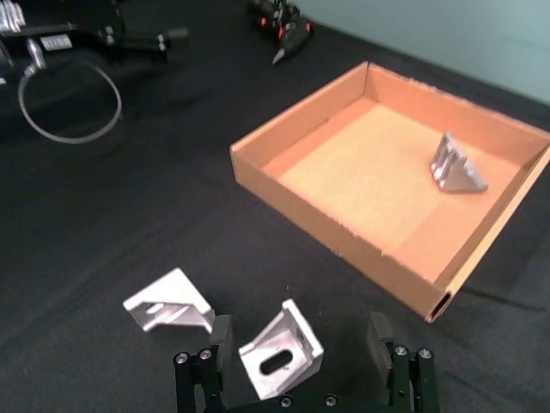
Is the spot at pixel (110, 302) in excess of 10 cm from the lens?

Yep

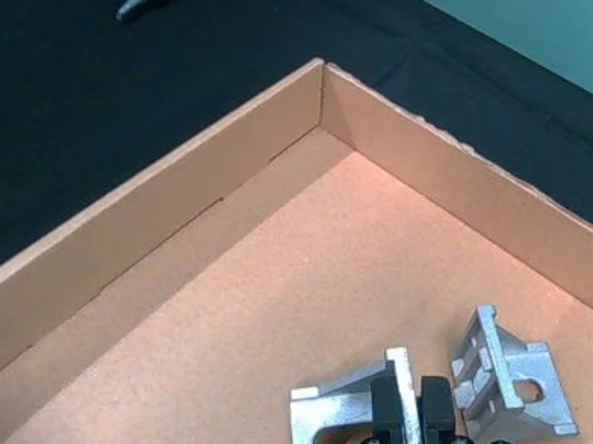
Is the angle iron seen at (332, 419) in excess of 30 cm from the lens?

Nope

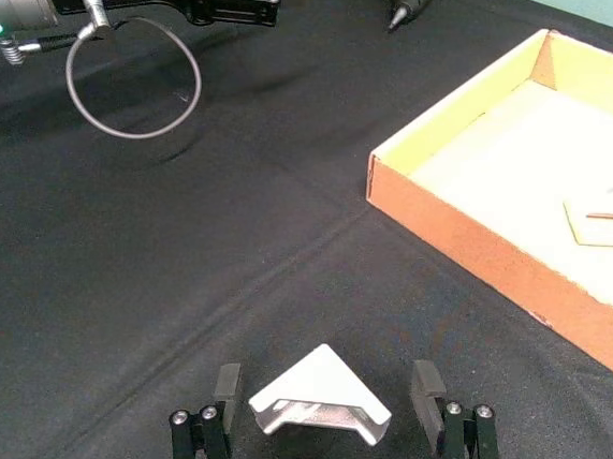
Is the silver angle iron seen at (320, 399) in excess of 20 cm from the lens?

Nope

